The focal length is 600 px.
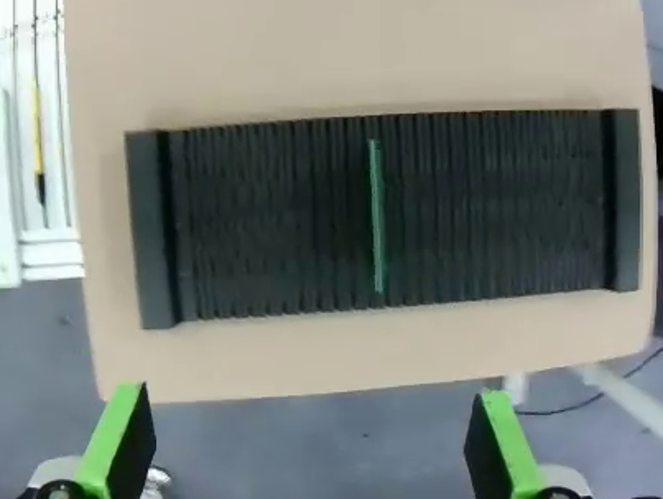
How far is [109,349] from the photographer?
0.550 metres

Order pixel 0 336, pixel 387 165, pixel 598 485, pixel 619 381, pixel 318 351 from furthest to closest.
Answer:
pixel 598 485
pixel 0 336
pixel 619 381
pixel 318 351
pixel 387 165

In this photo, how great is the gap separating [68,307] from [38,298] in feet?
0.289

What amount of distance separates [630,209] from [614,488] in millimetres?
1539

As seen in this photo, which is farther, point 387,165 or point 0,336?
point 0,336

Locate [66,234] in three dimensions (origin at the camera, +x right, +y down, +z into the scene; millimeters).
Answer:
(-322, -17, 666)

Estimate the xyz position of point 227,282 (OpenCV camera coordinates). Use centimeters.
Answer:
(-9.4, 3.0, 52.9)

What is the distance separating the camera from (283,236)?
52.8 centimetres

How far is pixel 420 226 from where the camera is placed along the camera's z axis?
538 millimetres

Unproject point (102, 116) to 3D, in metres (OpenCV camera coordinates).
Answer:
(-0.215, -0.126, 0.517)

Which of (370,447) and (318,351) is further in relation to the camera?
(370,447)

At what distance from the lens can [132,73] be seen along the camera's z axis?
514mm

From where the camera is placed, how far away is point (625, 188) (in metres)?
0.526

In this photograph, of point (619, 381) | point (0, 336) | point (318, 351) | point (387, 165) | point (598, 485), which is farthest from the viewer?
point (598, 485)

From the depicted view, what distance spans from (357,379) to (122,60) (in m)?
0.385

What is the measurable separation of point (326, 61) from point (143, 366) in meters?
0.344

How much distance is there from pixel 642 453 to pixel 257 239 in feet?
5.592

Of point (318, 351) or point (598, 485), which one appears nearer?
point (318, 351)

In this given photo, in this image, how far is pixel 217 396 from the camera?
1.860 feet

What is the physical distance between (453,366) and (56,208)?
0.493 metres

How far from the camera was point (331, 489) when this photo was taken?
1573mm

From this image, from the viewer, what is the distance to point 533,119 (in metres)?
0.532

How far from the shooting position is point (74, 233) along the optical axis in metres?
0.667
